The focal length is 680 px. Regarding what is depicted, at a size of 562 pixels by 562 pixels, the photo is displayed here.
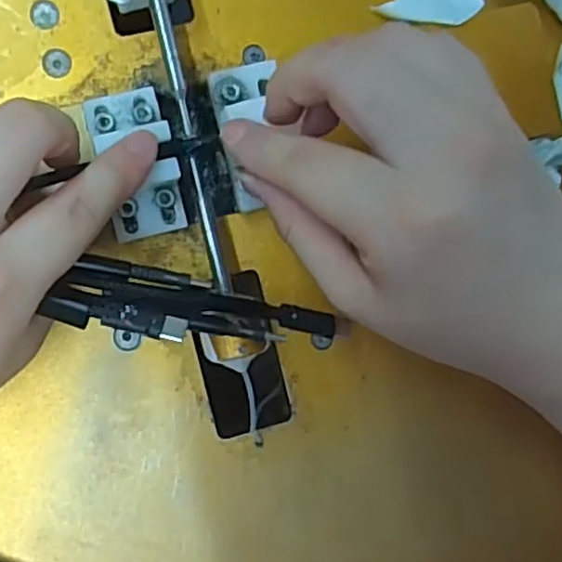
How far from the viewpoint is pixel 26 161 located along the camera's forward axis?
180 millimetres

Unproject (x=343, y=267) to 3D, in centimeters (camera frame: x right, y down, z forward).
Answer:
(1.8, -0.4, 20.7)

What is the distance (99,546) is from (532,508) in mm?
173

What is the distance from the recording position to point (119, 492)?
0.248 metres

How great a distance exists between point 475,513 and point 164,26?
0.221 metres

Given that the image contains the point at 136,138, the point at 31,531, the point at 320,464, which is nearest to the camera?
the point at 136,138

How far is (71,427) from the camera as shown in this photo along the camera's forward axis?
0.243 metres

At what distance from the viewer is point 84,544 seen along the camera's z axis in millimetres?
244

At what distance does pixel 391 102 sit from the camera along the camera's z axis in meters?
0.185

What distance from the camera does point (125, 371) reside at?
0.814 ft

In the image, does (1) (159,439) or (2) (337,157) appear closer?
(2) (337,157)

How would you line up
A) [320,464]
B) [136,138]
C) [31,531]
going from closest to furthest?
[136,138], [31,531], [320,464]

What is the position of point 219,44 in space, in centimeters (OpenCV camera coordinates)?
(-2.4, -8.9, 25.8)

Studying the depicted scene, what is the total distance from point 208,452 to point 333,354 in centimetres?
6.1

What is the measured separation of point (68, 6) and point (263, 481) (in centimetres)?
19.2

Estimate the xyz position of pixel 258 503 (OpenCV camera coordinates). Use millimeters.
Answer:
(-9, 86, 261)

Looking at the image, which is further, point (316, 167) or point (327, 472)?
point (327, 472)

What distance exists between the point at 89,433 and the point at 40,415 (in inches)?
0.76

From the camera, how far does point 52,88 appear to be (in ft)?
0.794

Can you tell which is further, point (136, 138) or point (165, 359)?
point (165, 359)

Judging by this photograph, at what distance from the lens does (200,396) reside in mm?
256

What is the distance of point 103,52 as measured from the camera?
0.247 meters

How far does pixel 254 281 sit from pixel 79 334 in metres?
0.069
